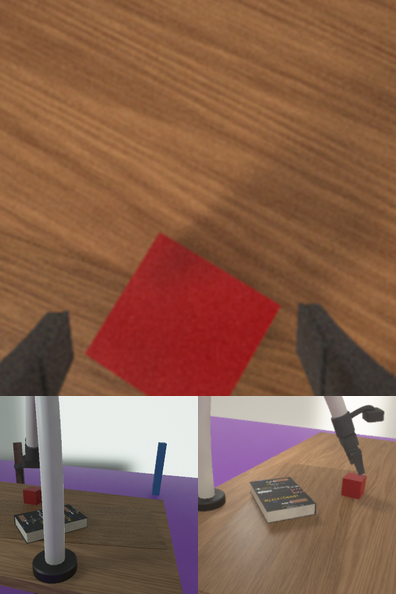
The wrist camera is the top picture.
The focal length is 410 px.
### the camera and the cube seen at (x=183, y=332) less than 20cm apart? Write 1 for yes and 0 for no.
1

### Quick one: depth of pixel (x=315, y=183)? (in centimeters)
20.6cm

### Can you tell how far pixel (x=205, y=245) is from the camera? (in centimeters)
20.2cm

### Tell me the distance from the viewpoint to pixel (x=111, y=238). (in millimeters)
204mm

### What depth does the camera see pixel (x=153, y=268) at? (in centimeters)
14.8cm

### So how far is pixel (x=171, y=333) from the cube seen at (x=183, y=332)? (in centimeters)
0.4cm

